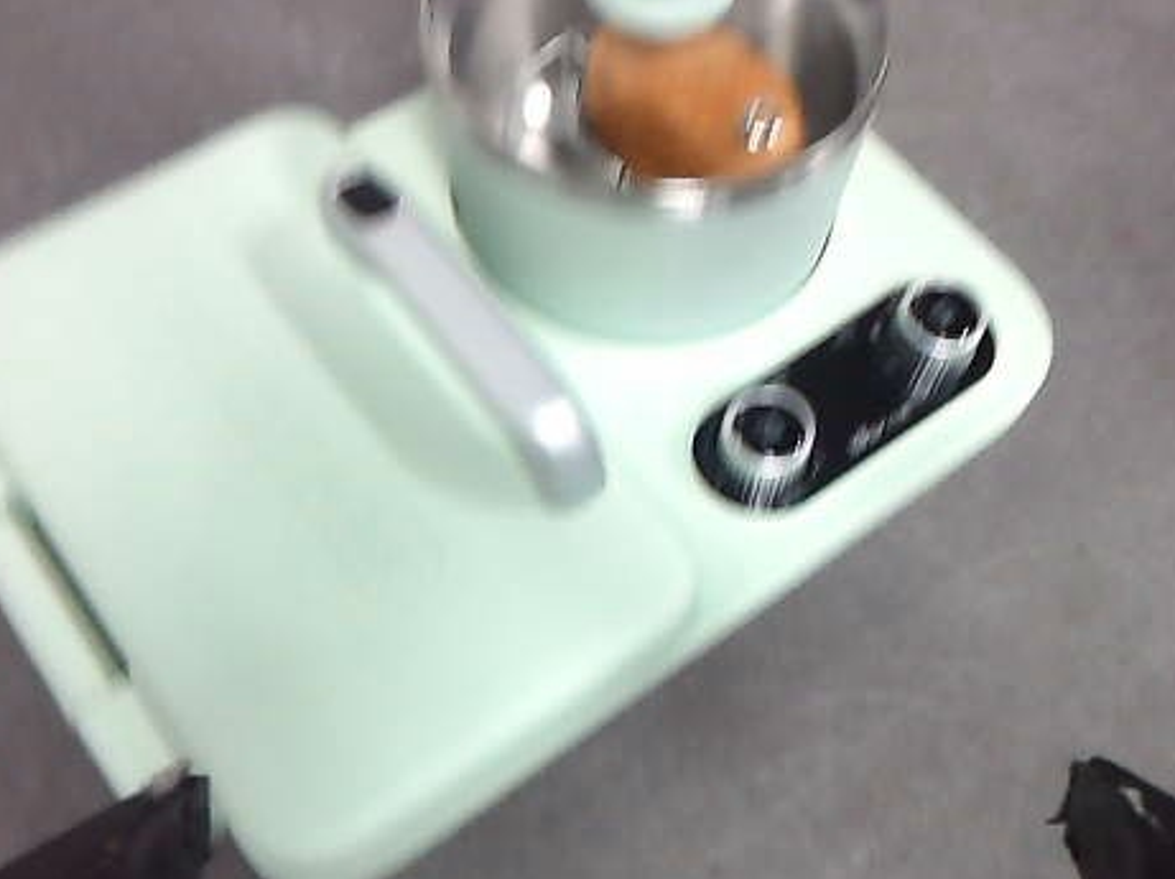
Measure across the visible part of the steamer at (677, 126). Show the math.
Real span ≈ 14.3 cm
Opposite edges: (437, 126), (870, 126)
Apparent span = 870 - 437 = 433 px
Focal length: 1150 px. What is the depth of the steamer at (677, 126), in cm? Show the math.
Distance from the camera = focal length * real span / apparent span = 1150 * 14.3 / 433 = 38.0 cm
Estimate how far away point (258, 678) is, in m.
0.352
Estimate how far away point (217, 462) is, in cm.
37.9
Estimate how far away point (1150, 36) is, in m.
0.588
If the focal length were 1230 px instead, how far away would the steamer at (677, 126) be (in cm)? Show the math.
Distance from the camera = focal length * real span / apparent span = 1230 * 14.3 / 433 = 40.6 cm
